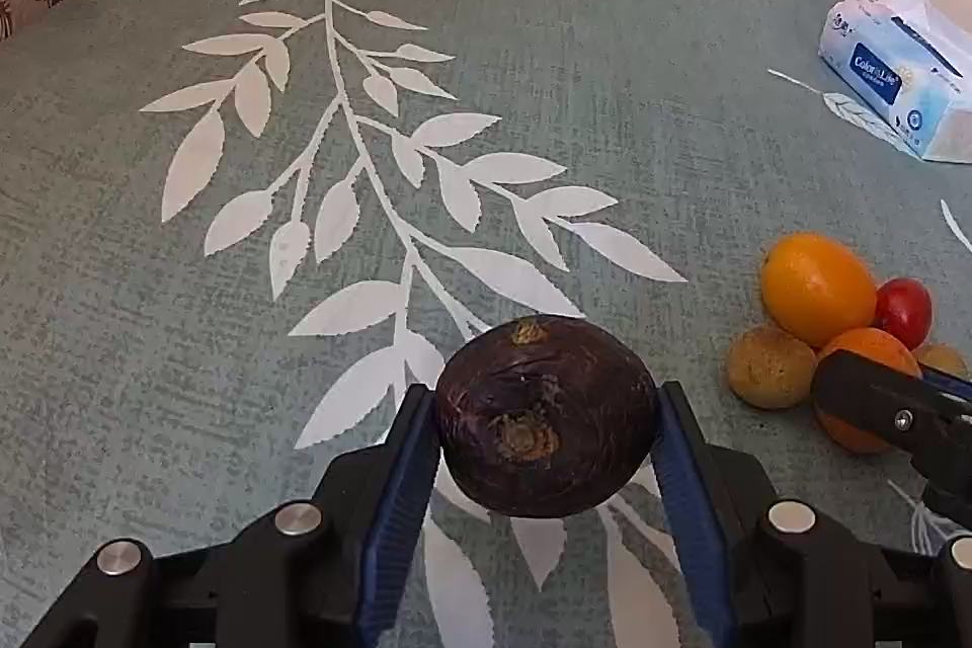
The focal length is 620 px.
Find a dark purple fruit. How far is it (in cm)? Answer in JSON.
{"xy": [548, 410], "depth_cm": 10.7}
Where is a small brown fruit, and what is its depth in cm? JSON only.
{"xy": [766, 365], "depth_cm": 17.3}
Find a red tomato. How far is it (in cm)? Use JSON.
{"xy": [902, 300], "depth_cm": 20.3}
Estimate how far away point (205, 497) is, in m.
0.124
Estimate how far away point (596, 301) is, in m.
0.199
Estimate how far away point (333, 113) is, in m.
0.234
